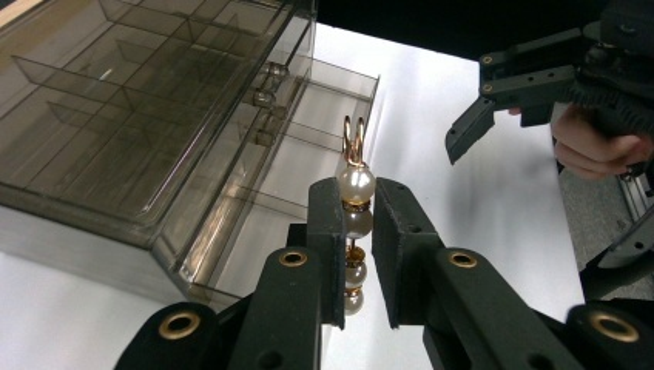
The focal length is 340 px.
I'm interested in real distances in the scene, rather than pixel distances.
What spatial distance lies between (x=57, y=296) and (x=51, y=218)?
11.1 cm

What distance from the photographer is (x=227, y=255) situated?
0.224 metres

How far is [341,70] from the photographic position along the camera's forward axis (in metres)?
0.301

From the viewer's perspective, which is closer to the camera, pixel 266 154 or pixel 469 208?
pixel 266 154

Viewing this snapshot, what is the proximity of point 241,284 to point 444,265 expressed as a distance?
17.3 cm

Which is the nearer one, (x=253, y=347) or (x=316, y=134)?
(x=253, y=347)

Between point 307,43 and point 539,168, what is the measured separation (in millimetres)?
236

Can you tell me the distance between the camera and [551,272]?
24.8 cm

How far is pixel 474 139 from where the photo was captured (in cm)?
20.5

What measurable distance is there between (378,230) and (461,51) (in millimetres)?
492

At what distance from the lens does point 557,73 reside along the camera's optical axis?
7.25 inches

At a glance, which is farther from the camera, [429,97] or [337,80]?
[429,97]

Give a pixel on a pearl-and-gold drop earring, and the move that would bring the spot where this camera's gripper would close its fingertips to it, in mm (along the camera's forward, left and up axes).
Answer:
[353, 202], offset (-13, 2, 1)

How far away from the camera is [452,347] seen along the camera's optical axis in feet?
0.212

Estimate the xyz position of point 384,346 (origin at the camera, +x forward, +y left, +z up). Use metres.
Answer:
(0.205, -0.037, -0.100)

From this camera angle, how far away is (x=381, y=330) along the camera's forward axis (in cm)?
21.0

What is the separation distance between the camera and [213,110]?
15.6cm

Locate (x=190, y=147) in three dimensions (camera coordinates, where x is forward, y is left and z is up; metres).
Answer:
(0.140, 0.057, 0.016)
